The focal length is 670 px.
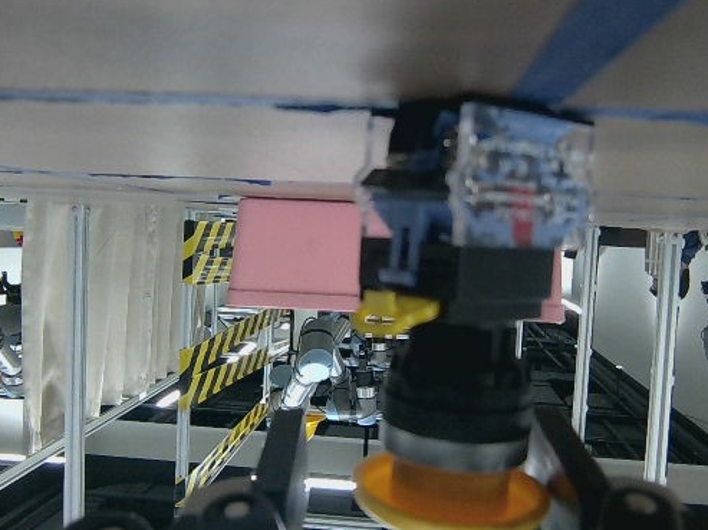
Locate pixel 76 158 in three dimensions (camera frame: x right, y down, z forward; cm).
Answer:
(-12.0, -4.6, 29.4)

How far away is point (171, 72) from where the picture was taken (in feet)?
0.35

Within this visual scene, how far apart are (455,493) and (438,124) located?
68mm

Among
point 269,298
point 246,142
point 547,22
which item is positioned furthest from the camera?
point 269,298

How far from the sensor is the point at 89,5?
0.07 metres

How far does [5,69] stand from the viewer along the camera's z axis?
0.11 m

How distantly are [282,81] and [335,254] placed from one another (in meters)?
0.51

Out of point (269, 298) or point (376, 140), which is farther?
point (269, 298)

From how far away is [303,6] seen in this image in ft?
0.23

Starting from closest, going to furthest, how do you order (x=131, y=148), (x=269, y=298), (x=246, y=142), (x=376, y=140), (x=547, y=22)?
(x=547, y=22) → (x=376, y=140) → (x=246, y=142) → (x=131, y=148) → (x=269, y=298)

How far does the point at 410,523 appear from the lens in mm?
123

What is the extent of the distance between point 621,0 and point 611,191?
0.30 meters

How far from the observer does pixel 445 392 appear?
0.410 ft

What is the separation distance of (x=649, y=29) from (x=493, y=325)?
0.07 m

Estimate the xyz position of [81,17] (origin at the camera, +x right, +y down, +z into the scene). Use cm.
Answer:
(-3.1, -2.8, 7.8)

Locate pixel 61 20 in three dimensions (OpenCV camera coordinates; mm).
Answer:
(-35, -29, 80)

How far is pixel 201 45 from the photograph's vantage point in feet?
0.29

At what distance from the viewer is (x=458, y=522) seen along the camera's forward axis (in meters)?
0.12

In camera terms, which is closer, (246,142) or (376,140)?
(376,140)

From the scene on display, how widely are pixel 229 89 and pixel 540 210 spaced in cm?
5.9

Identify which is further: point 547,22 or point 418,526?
point 418,526

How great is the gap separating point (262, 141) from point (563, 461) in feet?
0.40

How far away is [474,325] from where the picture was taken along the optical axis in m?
0.13
